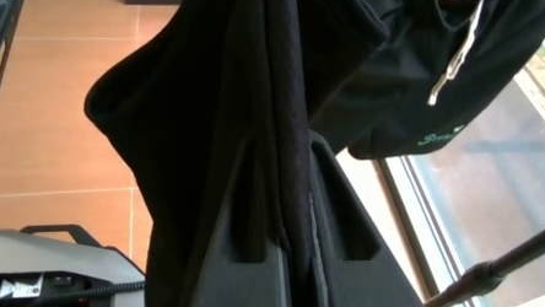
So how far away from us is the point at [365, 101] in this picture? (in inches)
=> 25.3 inches
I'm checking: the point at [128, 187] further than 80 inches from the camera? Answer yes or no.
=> no
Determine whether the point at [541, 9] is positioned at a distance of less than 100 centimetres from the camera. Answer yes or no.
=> yes
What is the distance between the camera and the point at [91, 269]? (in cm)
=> 93.1 centimetres
